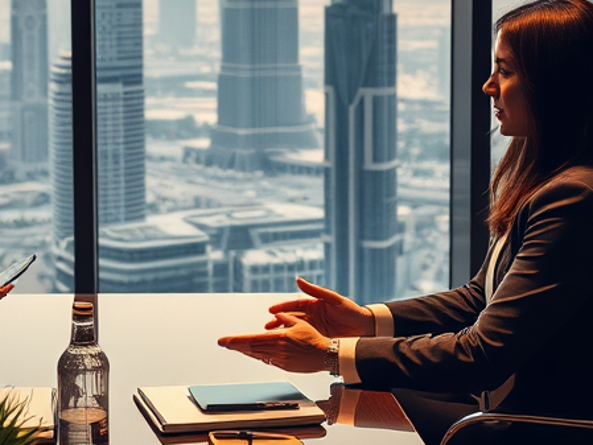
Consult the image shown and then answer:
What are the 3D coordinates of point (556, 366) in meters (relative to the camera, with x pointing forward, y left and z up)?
(2.32, -0.46, -0.25)

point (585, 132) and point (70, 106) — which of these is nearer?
point (585, 132)

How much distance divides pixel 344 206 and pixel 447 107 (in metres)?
0.50

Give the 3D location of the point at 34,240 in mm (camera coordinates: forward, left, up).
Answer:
(4407, 925, -67)

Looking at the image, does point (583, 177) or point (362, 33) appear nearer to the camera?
point (583, 177)

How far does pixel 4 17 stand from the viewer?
4279 millimetres

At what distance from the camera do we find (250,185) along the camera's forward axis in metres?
4.48

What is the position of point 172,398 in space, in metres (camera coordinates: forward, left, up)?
(2.01, 0.20, -0.28)

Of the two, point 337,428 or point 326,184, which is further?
point 326,184

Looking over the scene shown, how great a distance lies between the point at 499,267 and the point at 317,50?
204 centimetres

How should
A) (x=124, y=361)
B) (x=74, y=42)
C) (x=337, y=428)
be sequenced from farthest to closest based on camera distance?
(x=74, y=42) > (x=124, y=361) > (x=337, y=428)

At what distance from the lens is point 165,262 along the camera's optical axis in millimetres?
4467

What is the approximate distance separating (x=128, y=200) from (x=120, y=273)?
0.27 metres

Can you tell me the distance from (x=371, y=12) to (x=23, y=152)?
131 cm

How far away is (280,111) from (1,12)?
103cm

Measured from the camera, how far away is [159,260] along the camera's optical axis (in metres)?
4.46

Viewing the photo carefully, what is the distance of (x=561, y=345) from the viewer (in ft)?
7.60

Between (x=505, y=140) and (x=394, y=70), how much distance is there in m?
0.44

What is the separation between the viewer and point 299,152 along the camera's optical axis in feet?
14.7

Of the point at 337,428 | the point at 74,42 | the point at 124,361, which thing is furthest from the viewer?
the point at 74,42

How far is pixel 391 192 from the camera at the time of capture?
449 centimetres

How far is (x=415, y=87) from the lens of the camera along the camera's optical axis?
4.43 m

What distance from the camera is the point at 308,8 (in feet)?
14.3
